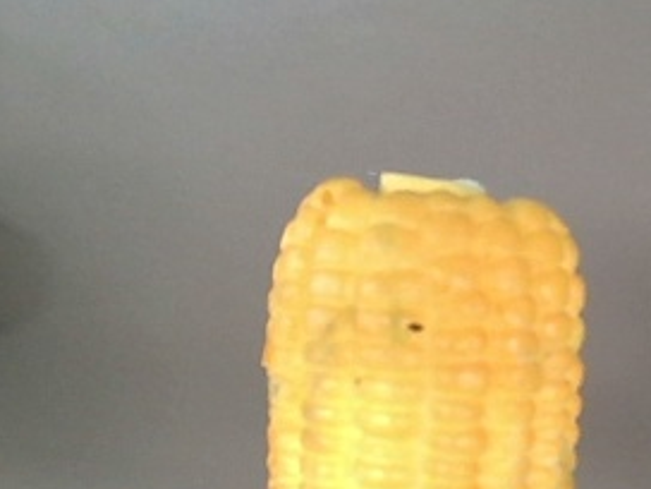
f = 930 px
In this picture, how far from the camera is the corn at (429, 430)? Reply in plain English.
The z-distance from the camera to the corn at (429, 430) is 11.7 cm.
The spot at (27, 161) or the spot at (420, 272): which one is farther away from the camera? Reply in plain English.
As for the spot at (27, 161) and the spot at (420, 272), the farther away is the spot at (27, 161).
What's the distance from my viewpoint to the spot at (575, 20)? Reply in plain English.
The spot at (575, 20) has a depth from the camera of 45.6 cm.
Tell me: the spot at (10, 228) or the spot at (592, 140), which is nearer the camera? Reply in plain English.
Of the spot at (10, 228) and the spot at (592, 140), the camera is closer to the spot at (592, 140).
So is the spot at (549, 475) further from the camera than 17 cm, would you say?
nope
